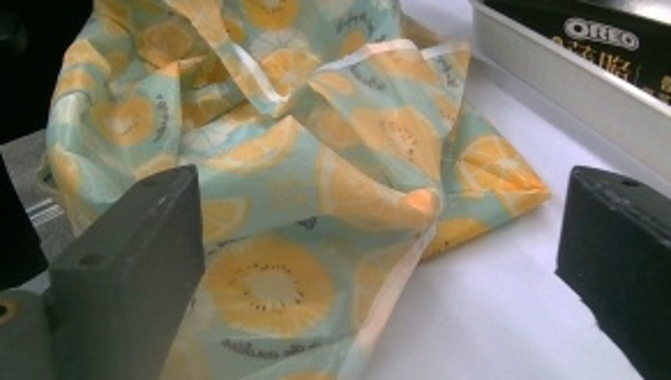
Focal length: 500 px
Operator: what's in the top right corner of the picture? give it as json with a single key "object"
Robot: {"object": "black oreo package in a white tray"}
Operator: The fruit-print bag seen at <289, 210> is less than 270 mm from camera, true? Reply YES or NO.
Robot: YES
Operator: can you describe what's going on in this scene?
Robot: a crumpled teal bag with a citrus and kiwi style print is lying on a white surface, between two dark gripper fingers. behind it on the right there's a pale tray holding a black oreo package.
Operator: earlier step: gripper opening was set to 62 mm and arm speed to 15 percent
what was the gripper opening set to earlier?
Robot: the gripper opening was set to 62 mm.
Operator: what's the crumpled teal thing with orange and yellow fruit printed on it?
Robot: a fruit-print bag
